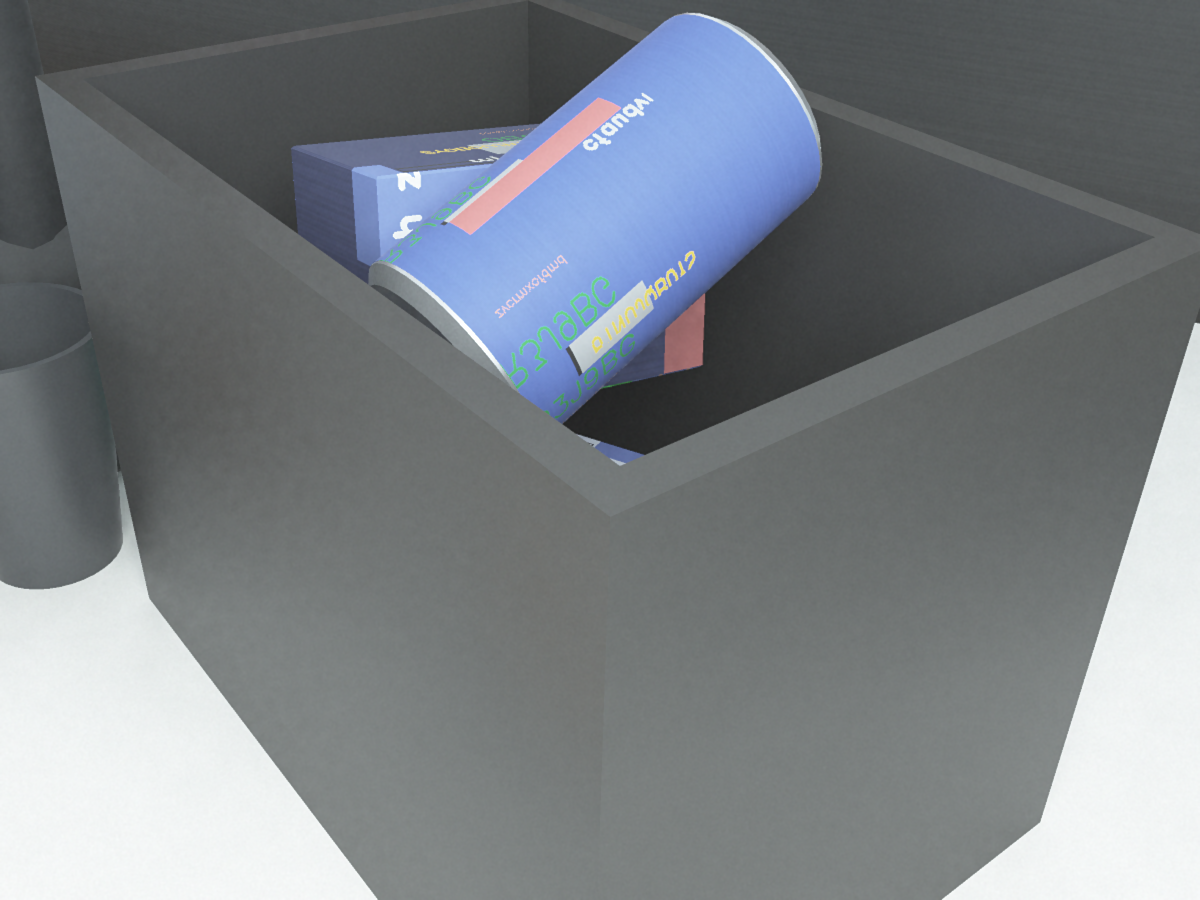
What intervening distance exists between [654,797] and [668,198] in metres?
0.153

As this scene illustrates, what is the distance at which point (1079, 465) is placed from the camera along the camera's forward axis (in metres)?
0.340

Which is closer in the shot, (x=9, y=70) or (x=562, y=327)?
(x=562, y=327)

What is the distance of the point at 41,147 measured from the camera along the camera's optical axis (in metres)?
0.545

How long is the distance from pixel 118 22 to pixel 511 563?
3.412 feet

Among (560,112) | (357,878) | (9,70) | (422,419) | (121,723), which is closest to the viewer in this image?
(422,419)

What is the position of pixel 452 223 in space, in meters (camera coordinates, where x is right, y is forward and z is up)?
(-0.038, 0.335, 0.058)

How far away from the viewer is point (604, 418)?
1.870 feet

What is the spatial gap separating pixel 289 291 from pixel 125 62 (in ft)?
0.583

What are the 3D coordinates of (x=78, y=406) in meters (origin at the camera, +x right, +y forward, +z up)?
(-0.204, 0.508, 0.017)

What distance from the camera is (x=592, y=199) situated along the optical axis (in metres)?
0.333

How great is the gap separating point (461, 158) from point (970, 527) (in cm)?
18.6

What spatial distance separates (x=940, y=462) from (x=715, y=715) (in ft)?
0.250

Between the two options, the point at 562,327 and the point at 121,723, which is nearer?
the point at 562,327

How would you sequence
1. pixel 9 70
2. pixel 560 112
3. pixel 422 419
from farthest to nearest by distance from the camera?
1. pixel 9 70
2. pixel 560 112
3. pixel 422 419

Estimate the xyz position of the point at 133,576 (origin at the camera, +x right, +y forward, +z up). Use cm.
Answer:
(-19.9, 55.5, -5.4)

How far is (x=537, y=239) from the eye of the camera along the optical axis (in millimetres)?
329

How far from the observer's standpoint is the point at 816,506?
0.268m

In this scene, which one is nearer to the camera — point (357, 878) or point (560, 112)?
point (560, 112)

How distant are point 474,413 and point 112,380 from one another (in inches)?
10.45

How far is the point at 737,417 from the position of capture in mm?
256

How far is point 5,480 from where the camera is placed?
508mm

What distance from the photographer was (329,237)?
1.313ft
